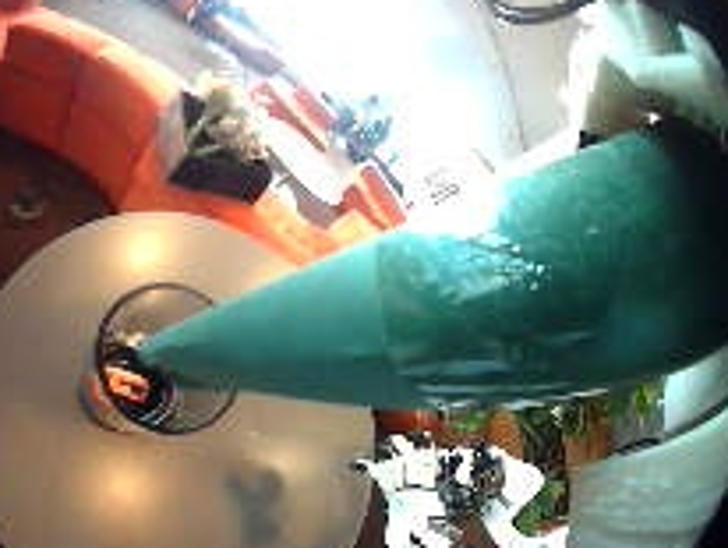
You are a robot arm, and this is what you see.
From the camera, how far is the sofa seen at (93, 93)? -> 0.60 m.
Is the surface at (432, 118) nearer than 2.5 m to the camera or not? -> No.
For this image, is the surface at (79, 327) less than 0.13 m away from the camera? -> No.
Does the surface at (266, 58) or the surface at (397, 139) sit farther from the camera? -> The surface at (397, 139).
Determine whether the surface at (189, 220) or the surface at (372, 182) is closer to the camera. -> The surface at (189, 220).
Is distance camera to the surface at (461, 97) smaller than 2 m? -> No.
